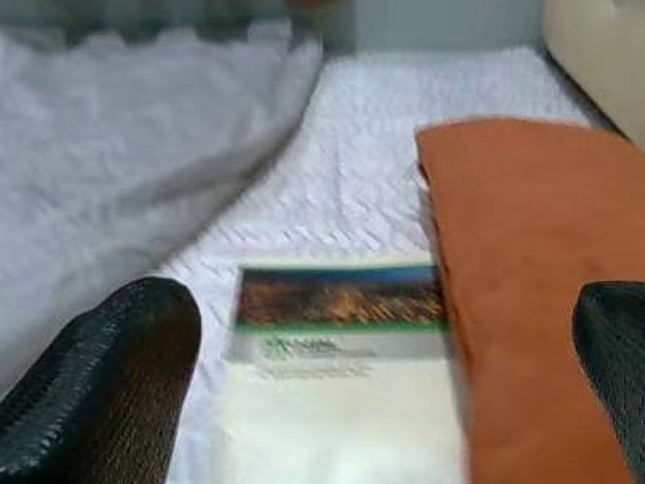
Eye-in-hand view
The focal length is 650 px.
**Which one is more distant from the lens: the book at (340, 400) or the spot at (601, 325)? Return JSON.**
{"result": "book at (340, 400)"}

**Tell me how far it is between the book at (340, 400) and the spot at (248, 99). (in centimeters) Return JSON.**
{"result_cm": 52.9}

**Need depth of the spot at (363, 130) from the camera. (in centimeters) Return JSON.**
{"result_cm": 83.2}

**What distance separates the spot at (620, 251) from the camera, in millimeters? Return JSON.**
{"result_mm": 408}

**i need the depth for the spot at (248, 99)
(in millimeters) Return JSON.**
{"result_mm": 869}

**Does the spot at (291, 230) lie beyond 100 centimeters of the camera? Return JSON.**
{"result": false}

